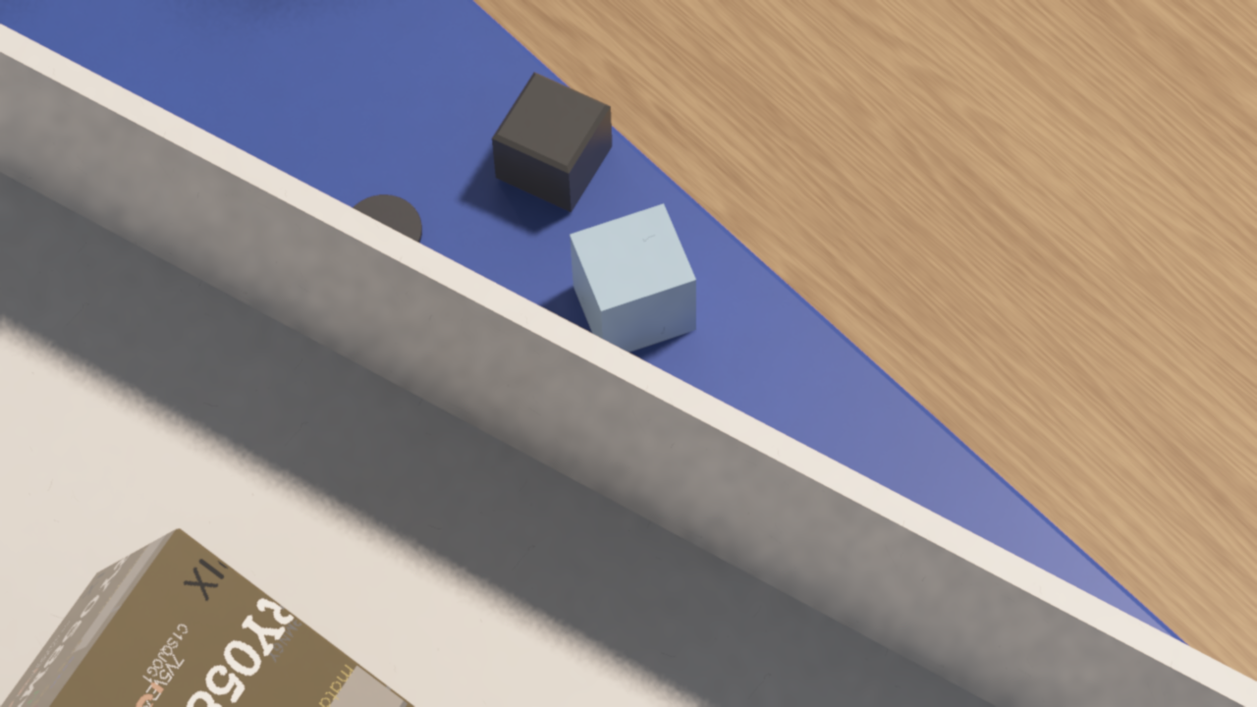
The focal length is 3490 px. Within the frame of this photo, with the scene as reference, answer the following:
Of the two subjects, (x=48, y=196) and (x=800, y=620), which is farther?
(x=48, y=196)

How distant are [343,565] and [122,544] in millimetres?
56

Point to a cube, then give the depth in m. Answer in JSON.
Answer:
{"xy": [552, 141], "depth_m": 0.898}

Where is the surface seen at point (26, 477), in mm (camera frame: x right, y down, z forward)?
(-151, 31, 876)

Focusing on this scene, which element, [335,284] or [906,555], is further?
[335,284]

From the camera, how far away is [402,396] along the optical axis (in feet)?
2.90

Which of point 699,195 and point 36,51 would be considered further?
point 699,195

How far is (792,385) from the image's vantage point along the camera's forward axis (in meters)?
0.89

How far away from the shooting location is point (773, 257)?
197.7cm

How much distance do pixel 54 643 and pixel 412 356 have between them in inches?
4.69

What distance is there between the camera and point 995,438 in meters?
1.92

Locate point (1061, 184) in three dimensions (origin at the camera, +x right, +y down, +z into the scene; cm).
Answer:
(24.7, -9.7, 199.6)

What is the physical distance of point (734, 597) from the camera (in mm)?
858

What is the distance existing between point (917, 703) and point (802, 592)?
3.9 cm

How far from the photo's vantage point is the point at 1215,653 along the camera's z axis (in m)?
1.86

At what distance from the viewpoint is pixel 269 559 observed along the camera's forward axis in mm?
865

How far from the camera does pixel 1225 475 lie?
6.267ft

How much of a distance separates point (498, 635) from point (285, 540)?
5.9 centimetres
